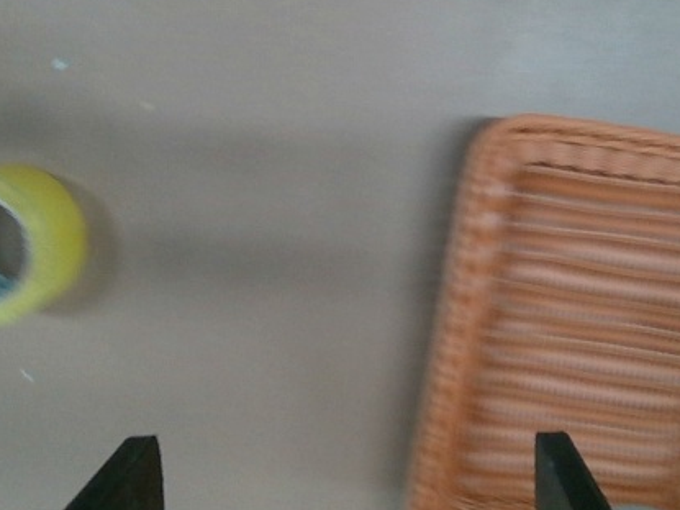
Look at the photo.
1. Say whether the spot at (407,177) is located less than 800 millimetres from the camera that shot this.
yes
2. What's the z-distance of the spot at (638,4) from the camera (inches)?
about 16.0 inches
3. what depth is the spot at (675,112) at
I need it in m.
about 0.423 metres
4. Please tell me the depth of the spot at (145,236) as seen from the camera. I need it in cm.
about 49.5 centimetres
